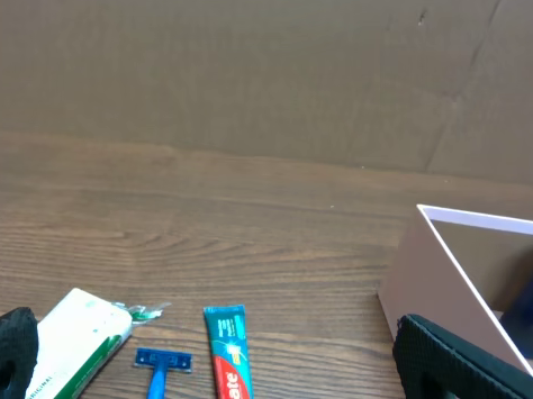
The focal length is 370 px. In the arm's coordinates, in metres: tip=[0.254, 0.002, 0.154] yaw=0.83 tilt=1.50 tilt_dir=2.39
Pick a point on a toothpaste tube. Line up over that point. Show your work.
Toothpaste tube: at (224, 318)
Spot straight below the gripper: below the image
Error right in the image ≈ 0.023 m
Error up in the image ≈ 0.144 m
Image right, in the arm's axes = (cos(yaw), sin(yaw)) = (cos(0.83), sin(0.83)) = (0.675, 0.738)
Image up, in the arm's axes = (-sin(yaw), cos(yaw)) = (-0.738, 0.675)
Move = error right × image right + error up × image up = 0.023 × (0.675, 0.738) + 0.144 × (-0.738, 0.675) = (-0.091, 0.114) m
New position = tip + move = (0.254, 0.002) + (-0.091, 0.114) = (0.163, 0.116) m
Distance to move = √((-0.091)² + 0.114²) = 0.146 m
Lined up before the move (within 0.02 m)? 0.146 ≥ 0.02, so no
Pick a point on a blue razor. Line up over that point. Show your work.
Blue razor: at (162, 360)
Spot straight below the gripper: below the image
Error right in the image ≈ -0.022 m
Error up in the image ≈ 0.102 m
Image right, in the arm's axes = (cos(yaw), sin(yaw)) = (cos(0.83), sin(0.83)) = (0.675, 0.738)
Image up, in the arm's axes = (-sin(yaw), cos(yaw)) = (-0.738, 0.675)
Move = error right × image right + error up × image up = -0.022 × (0.675, 0.738) + 0.102 × (-0.738, 0.675) = (-0.090, 0.053) m
New position = tip + move = (0.254, 0.002) + (-0.090, 0.053) = (0.164, 0.055) m
Distance to move = √((-0.090)² + 0.053²) = 0.104 m
Lined up before the move (within 0.02 m)? 0.104 ≥ 0.02, so no
